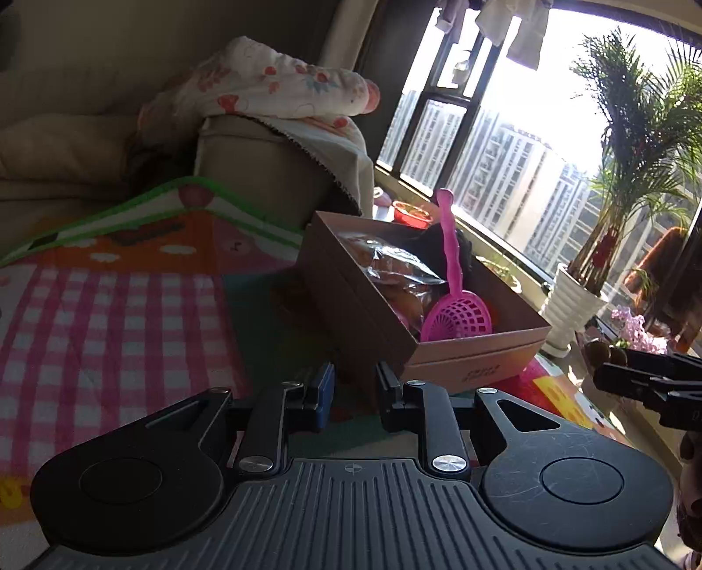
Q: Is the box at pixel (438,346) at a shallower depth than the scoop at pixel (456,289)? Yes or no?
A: Yes
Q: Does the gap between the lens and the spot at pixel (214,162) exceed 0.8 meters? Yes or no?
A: No
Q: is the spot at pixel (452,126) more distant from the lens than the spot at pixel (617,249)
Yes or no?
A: Yes
